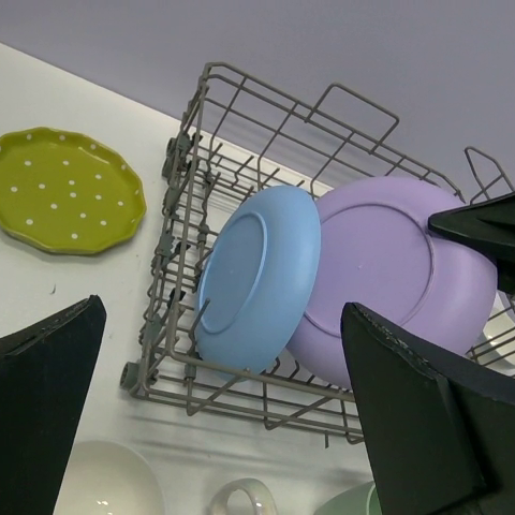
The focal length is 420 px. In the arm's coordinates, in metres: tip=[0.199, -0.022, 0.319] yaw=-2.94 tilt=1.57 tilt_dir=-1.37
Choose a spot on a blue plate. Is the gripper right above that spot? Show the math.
Blue plate: pixel (262, 267)
Going straight down, the gripper lands at: (63, 479)
Offset right in the image ≈ 0.091 m
Offset up in the image ≈ 0.137 m
Image right, in the arm's axes = (cos(yaw), sin(yaw)) = (cos(-2.94), sin(-2.94)) = (-0.980, -0.200)
Image up, in the arm's axes = (-sin(yaw), cos(yaw)) = (0.200, -0.980)
Move = offset right · image right + offset up · image up = 0.091 · (-0.980, -0.200) + 0.137 · (0.200, -0.980) = (-0.062, -0.152) m
Target = tip + move = (0.199, -0.022) + (-0.062, -0.152) = (0.137, -0.174) m
Distance to move = √((-0.062)² + (-0.152)²) = 0.164 m
Lined up (within 0.02 m)? 0.164 ≥ 0.02, so no
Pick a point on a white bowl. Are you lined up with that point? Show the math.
White bowl: pixel (108, 480)
Going straight down, the gripper lands at: (63, 479)
Offset right in the image ≈ 0.032 m
Offset up in the image ≈ -0.002 m
Image right, in the arm's axes = (cos(yaw), sin(yaw)) = (cos(-2.94), sin(-2.94)) = (-0.980, -0.200)
Image up, in the arm's axes = (-sin(yaw), cos(yaw)) = (0.200, -0.980)
Move = offset right · image right + offset up · image up = 0.032 · (-0.980, -0.200) + (-0.002) · (0.200, -0.980) = (-0.032, -0.004) m
Target = tip + move = (0.199, -0.022) + (-0.032, -0.004) = (0.167, -0.026) m
Distance to move = √((-0.032)² + (-0.004)²) = 0.032 m
Lined up (within 0.02 m)? 0.032 ≥ 0.02, so no
